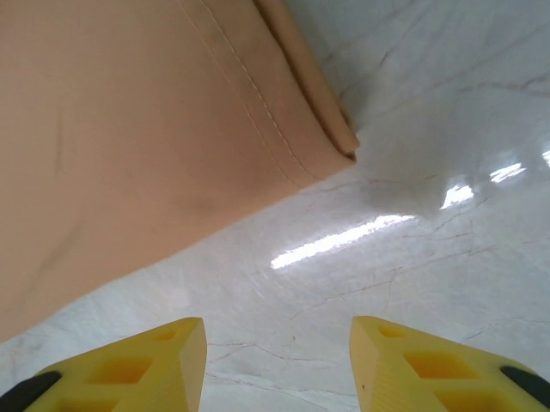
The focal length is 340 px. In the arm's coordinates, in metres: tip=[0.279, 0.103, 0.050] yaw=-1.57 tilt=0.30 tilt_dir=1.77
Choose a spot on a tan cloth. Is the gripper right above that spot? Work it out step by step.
Tan cloth: at (161, 119)
Where the gripper would land: (307, 247)
Error right in the image ≈ -0.053 m
Error up in the image ≈ 0.045 m
Image right, in the arm's axes = (cos(yaw), sin(yaw)) = (cos(-1.57), sin(-1.57)) = (0.001, -1.000)
Image up, in the arm's axes = (-sin(yaw), cos(yaw)) = (1.000, 0.001)
Move = error right × image right + error up × image up = -0.053 × (0.001, -1.000) + 0.045 × (1.000, 0.001) = (0.045, 0.053) m
Target = tip + move = (0.279, 0.103) + (0.045, 0.053) = (0.324, 0.156) m
Distance to move = √(0.045² + 0.053²) = 0.070 m
Lined up (within 0.02 m)? 0.070 ≥ 0.02, so no
